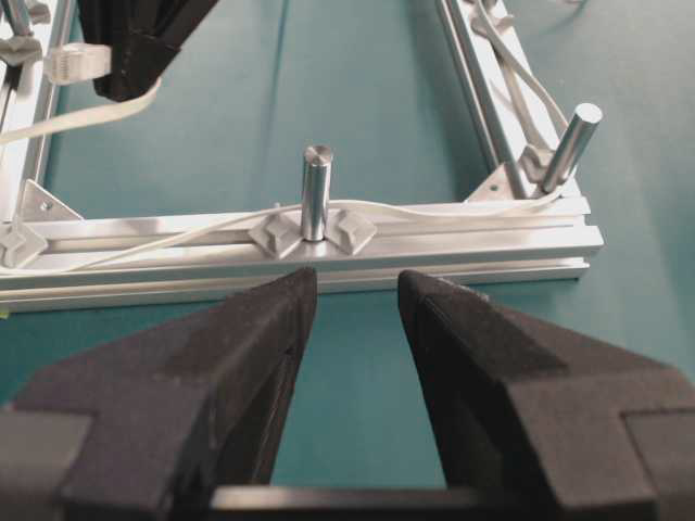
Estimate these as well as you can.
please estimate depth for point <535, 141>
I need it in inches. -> ~14.9 inches
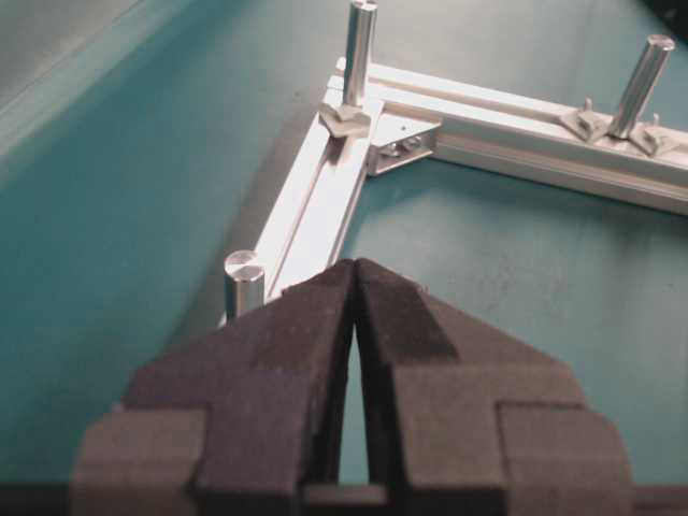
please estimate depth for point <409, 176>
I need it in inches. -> ~14.0 inches
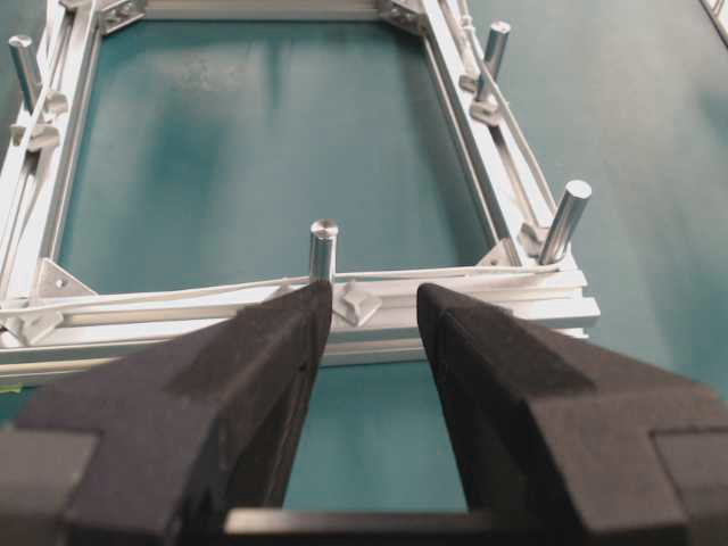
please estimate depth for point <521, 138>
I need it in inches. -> ~17.9 inches
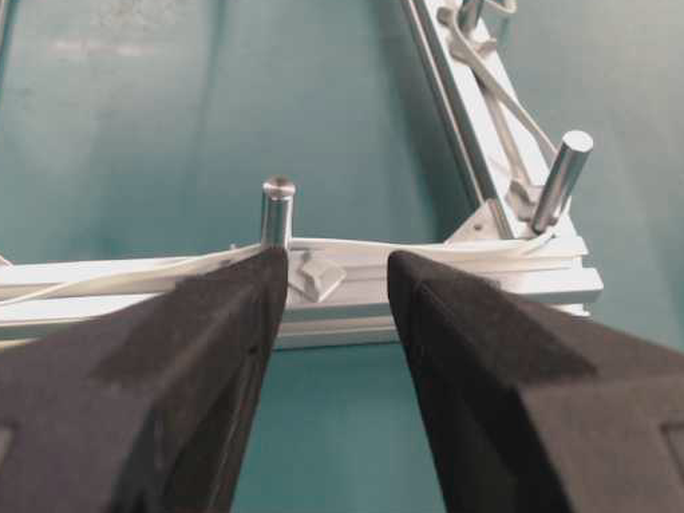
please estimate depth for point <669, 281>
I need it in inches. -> ~16.2 inches
